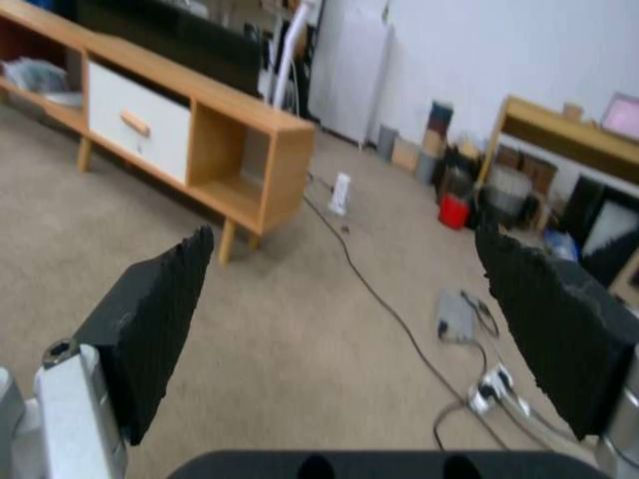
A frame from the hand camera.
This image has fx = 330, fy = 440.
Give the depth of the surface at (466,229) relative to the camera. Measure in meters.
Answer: The distance from the camera to the surface at (466,229) is 2.440m.
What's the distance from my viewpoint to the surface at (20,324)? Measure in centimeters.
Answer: The range from the camera to the surface at (20,324) is 69.8cm.
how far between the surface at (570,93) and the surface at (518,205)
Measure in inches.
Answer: A straight line from the surface at (570,93) to the surface at (518,205) would be 51.9in long.
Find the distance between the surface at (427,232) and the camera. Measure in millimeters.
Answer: The surface at (427,232) lies at roughly 2098mm from the camera.
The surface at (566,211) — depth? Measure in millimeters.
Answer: Along the camera's viewing axis, the surface at (566,211) is 2828mm out.
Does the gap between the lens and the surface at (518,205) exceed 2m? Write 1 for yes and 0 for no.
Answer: 1
